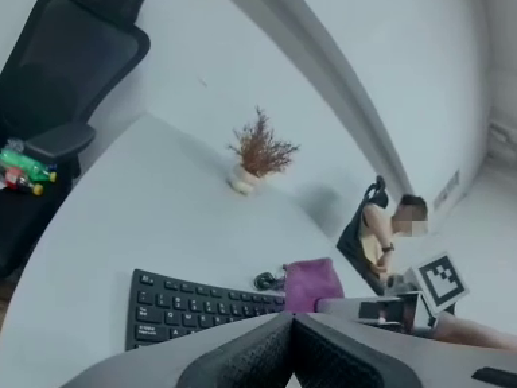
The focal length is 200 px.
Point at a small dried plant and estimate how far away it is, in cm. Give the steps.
Pixel: (263, 156)
Edge pixels: (243, 129), (284, 170)
Apparent size = √((284 - 243)² + (170 - 129)²) = 58 px
Real size ≈ 20.9 cm
Distance from the camera = focal length × real size / apparent size = 200 × 20.9 / 58 = 72.1 cm
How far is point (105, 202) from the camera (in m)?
0.238
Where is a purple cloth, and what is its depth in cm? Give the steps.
Pixel: (311, 280)
Edge pixels: (286, 289), (339, 281)
Apparent size = √((339 - 286)² + (289 - 281)²) = 54 px
Real size ≈ 7.7 cm
Distance from the camera = focal length × real size / apparent size = 200 × 7.7 / 54 = 28.5 cm
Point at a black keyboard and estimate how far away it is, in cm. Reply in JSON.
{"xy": [167, 307], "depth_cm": 18.2}
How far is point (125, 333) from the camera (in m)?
0.144
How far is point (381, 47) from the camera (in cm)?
80.7
